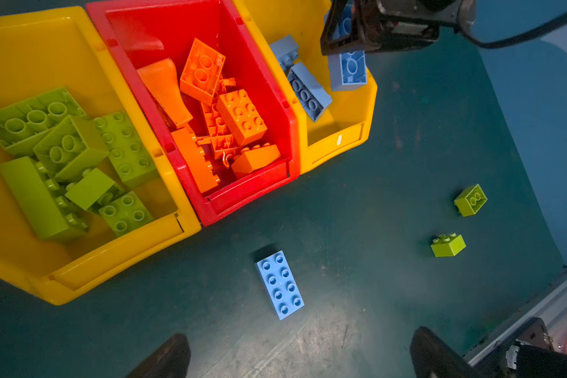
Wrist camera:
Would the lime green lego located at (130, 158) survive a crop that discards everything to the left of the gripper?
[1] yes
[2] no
[2] no
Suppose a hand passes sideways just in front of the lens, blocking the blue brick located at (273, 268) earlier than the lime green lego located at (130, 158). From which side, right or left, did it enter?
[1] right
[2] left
[1] right
